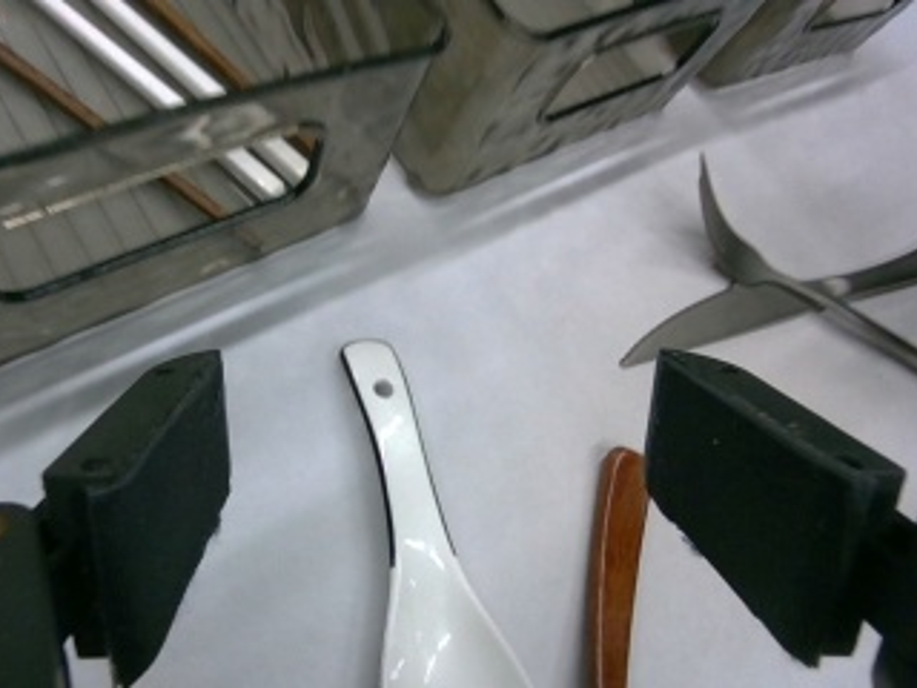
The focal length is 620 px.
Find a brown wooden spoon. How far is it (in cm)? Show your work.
Pixel: (614, 571)
Opposite edges: (591, 565), (637, 570)
Size in the image = √((637 − 591)² + (570 − 565)²) = 46 px
True size ≈ 1.5 cm
Depth = focal length × true size / size in the image = 620 × 1.5 / 46 = 20.2 cm
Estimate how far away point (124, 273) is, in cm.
15.8
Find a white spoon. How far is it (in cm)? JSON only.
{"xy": [414, 528], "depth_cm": 17.6}
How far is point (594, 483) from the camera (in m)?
0.203
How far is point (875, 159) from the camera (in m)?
0.327
